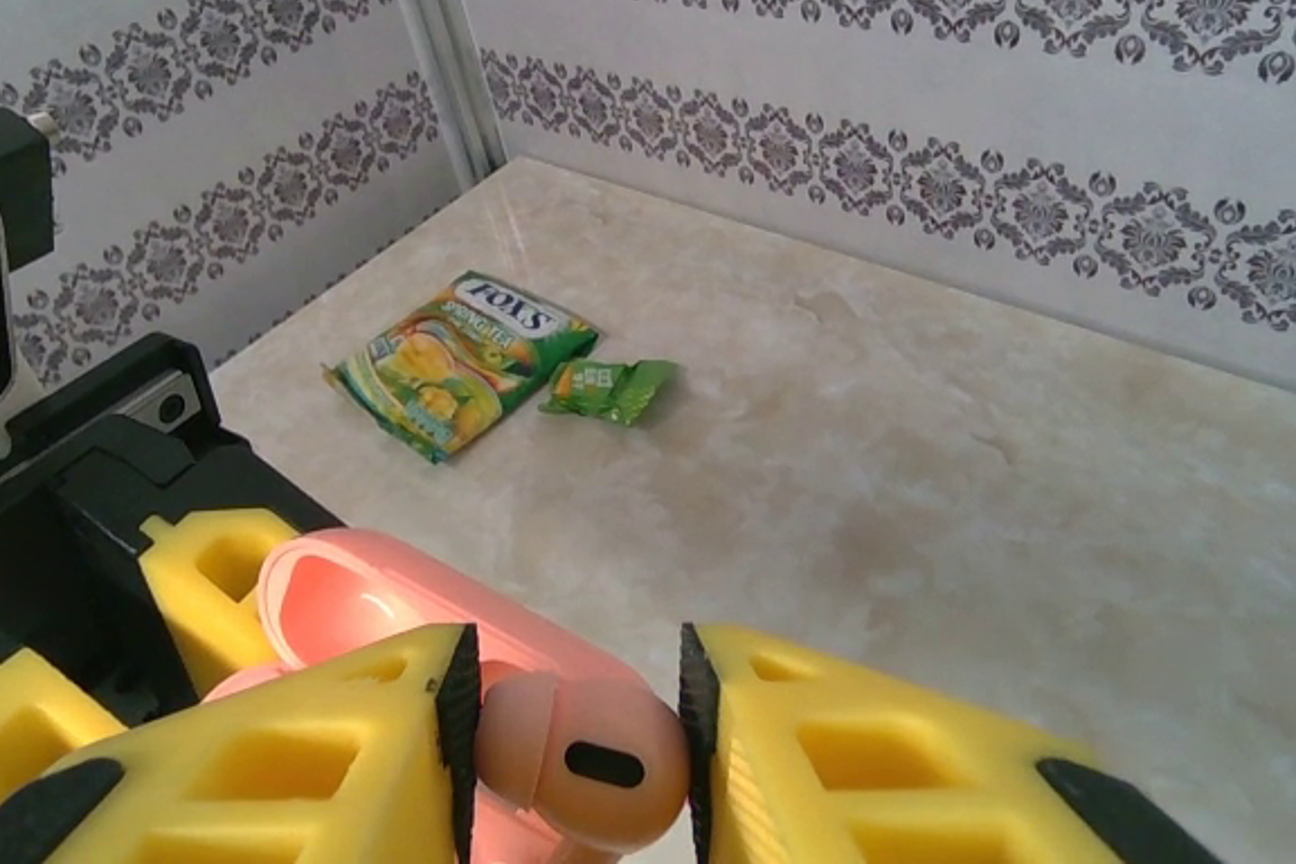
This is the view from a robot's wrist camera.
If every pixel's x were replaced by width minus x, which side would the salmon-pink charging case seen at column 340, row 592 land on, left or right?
right
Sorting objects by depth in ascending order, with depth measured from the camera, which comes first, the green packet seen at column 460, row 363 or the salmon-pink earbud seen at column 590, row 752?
the salmon-pink earbud
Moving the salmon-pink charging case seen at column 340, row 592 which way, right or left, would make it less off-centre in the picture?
right
